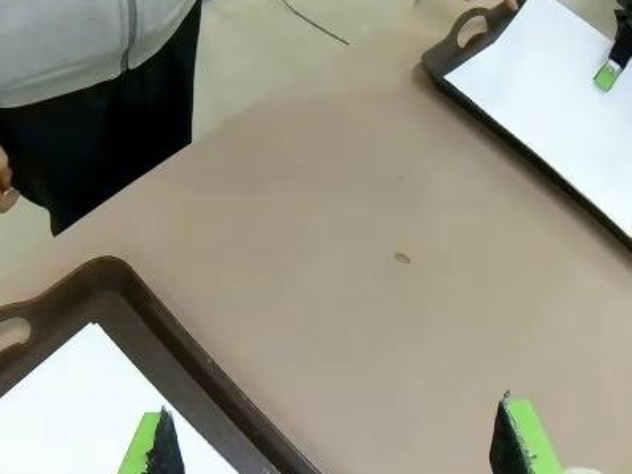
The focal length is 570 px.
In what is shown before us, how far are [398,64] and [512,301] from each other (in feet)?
1.10

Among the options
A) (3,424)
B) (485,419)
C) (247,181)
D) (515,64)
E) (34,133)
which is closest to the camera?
(3,424)

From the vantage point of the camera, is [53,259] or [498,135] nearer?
[53,259]

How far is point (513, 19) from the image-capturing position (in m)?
0.72

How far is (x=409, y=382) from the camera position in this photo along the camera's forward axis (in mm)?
501

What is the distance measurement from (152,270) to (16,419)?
18.3 cm

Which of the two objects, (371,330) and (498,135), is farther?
(498,135)

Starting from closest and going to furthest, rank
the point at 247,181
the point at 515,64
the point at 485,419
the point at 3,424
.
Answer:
the point at 3,424, the point at 485,419, the point at 247,181, the point at 515,64

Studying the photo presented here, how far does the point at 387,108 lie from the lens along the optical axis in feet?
2.17

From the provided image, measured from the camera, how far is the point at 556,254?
23.67 inches

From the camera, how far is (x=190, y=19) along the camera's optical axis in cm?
71.1

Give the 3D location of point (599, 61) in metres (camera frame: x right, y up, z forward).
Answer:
(0.375, 0.233, 0.671)

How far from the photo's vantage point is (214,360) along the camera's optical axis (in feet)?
1.58

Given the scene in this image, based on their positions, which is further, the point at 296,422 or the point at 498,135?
the point at 498,135

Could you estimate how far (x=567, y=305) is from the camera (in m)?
0.57

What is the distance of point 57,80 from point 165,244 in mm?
242

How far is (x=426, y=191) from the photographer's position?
609mm

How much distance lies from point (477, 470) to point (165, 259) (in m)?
0.34

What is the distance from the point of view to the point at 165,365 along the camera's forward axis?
466 mm

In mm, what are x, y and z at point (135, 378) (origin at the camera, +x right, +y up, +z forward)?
(-151, -118, 455)

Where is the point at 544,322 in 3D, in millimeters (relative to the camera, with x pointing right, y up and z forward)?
(235, -88, 555)

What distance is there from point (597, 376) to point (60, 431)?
1.690ft

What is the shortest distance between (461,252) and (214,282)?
0.827ft
